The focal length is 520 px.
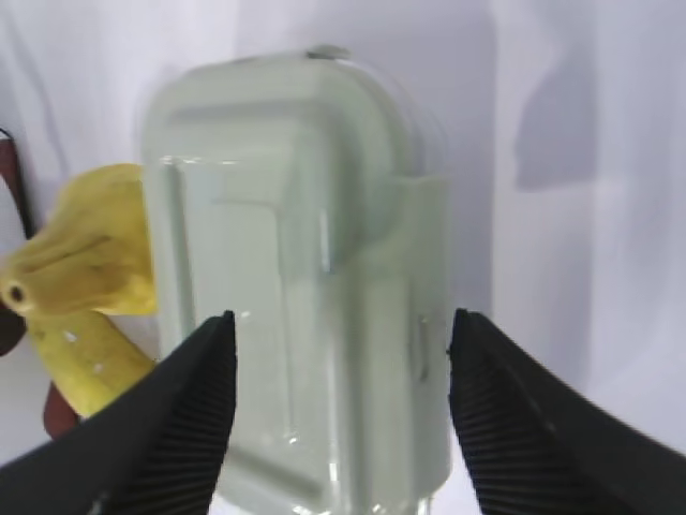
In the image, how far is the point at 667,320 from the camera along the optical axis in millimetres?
142

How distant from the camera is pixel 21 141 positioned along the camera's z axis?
33.3 centimetres

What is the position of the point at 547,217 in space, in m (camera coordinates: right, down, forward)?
(0.059, -0.006, 0.154)

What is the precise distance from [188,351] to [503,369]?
57mm

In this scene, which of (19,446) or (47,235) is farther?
(19,446)

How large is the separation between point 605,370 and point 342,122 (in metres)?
0.106

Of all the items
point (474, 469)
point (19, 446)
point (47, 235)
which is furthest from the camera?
point (19, 446)

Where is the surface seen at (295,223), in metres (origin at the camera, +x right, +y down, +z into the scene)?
(-0.013, -0.004, 0.131)

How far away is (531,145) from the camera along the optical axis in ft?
0.500

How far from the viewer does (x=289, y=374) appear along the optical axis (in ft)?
0.477

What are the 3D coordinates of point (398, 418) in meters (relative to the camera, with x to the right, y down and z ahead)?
(0.013, 0.044, 0.127)

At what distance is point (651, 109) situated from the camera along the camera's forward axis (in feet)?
0.438

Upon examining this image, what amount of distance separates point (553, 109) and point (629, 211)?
34 millimetres

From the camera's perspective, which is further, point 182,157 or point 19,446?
point 19,446

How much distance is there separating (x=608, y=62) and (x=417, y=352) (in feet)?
0.293

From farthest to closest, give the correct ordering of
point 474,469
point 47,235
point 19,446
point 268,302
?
1. point 19,446
2. point 47,235
3. point 268,302
4. point 474,469

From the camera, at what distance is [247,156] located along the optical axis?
0.136 metres

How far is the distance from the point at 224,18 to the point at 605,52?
0.144 meters

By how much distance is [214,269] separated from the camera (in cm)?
15.4

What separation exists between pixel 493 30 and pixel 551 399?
4.33 inches

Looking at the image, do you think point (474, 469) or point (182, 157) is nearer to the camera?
point (474, 469)

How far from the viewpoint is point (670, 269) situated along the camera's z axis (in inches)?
5.48

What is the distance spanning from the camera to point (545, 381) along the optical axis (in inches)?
3.45
